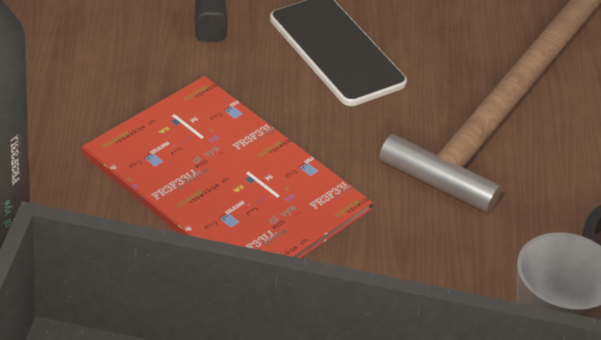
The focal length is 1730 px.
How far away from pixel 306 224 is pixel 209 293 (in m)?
0.175

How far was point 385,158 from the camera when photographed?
5.088ft

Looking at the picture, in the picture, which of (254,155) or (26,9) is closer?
(254,155)

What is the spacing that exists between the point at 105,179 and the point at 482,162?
0.343 m

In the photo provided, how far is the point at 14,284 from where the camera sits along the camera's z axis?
1.302 meters

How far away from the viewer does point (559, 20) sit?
1.697 metres

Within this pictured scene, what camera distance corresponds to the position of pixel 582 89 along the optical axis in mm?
1664

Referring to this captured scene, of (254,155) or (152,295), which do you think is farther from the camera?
(254,155)

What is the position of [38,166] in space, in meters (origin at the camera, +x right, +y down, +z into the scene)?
(-0.231, -0.003, 1.525)

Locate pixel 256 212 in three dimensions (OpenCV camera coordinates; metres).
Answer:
(-0.038, 0.037, 1.493)

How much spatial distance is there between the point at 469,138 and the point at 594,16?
266 mm

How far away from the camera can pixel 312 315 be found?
1.332 meters

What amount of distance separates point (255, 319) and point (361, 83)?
0.355 m

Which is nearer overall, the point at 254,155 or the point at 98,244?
the point at 98,244

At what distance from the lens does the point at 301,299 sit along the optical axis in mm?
1322

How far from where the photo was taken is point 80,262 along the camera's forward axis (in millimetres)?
1342

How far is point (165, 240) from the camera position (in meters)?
1.310
